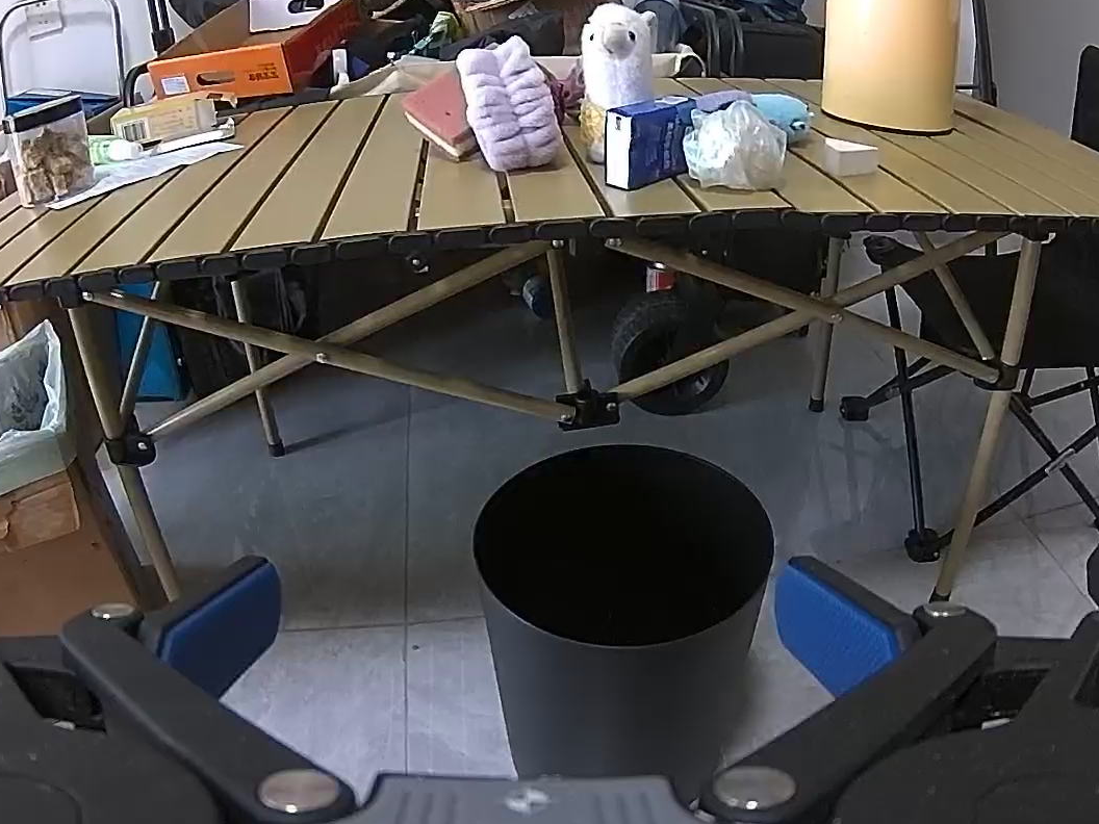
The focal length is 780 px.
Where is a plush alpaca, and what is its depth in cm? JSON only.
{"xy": [618, 36], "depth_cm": 50.2}
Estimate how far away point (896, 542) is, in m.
0.890
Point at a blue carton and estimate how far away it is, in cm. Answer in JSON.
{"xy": [641, 135], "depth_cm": 49.6}
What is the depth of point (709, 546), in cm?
63.3
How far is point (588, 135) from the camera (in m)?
0.557
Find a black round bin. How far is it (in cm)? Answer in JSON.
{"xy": [624, 562], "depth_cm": 68.8}
